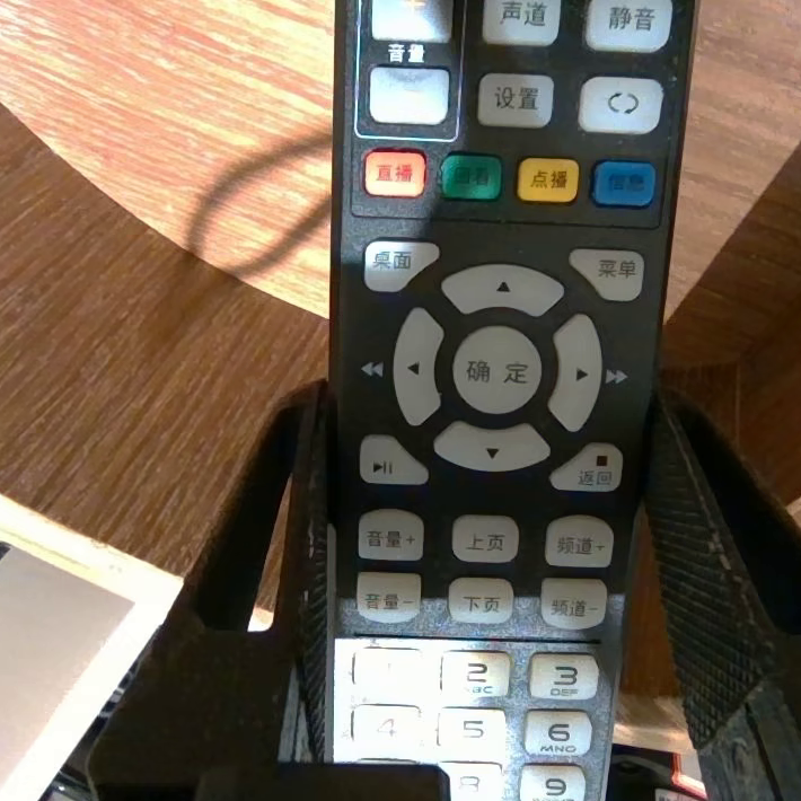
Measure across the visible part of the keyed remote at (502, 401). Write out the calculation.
Real size ~ 4.6 cm
Endpoints: (330, 393), (653, 409)
Apparent size = sqrt((653 - 330)**2 + (409 - 393)**2) = 323 px
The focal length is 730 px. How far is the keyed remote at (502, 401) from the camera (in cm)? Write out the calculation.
Depth = focal length * real size / apparent size = 730 * 4.6 / 323 = 10.4 cm
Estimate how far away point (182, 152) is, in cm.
21.3
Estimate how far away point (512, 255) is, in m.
0.099
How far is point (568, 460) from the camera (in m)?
0.105
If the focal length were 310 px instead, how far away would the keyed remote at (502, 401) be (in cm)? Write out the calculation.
Depth = focal length * real size / apparent size = 310 * 4.6 / 323 = 4.4 cm
